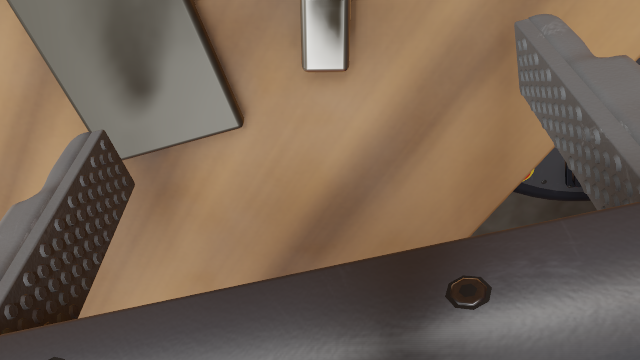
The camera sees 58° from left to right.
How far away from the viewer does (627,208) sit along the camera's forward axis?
0.065m

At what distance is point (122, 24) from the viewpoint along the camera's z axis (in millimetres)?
167

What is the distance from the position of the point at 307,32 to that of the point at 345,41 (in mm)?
11

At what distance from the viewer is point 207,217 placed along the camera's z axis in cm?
21.7

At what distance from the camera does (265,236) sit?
0.729 feet

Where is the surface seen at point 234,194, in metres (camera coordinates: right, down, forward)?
(-0.031, 0.005, 0.210)

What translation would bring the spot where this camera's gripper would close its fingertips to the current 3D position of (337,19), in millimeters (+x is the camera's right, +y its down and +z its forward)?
(8, -25, 3)

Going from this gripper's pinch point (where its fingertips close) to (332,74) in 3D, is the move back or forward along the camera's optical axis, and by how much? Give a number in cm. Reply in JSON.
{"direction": "forward", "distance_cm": 2.8}

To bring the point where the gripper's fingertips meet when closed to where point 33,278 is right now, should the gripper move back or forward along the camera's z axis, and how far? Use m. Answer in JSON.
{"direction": "back", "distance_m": 0.040}

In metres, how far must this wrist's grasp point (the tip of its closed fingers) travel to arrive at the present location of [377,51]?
0.038

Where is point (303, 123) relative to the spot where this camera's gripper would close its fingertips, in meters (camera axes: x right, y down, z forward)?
(-0.002, 0.000, 0.038)

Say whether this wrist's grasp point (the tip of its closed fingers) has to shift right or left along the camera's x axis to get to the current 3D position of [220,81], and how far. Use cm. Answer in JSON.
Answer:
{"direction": "left", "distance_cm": 2.8}

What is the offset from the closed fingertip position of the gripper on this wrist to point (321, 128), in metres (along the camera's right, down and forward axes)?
(0.004, 0.002, 0.040)

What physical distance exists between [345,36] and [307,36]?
0.035 feet

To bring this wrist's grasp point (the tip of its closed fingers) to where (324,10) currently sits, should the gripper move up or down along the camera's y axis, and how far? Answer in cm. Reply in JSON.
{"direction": "up", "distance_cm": 2.7}

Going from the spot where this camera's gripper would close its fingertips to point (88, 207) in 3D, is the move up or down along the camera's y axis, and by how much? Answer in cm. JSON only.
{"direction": "down", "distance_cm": 2.6}

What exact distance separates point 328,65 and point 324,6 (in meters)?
0.017

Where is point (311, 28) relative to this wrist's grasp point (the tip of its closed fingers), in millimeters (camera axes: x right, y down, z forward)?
(1, -23, 5)

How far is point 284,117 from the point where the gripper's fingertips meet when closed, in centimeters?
3.8

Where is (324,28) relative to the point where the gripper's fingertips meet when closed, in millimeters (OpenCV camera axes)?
(4, -23, 5)
